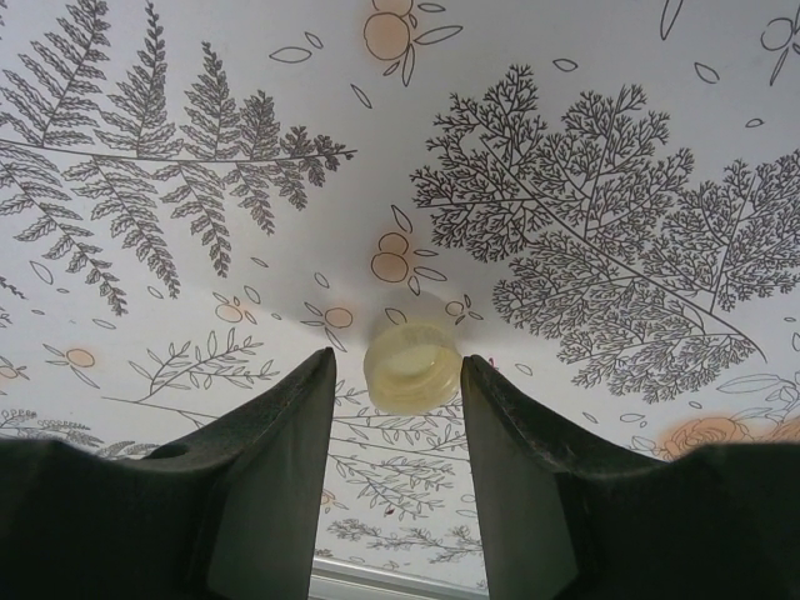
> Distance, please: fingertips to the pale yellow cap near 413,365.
0.7 centimetres.
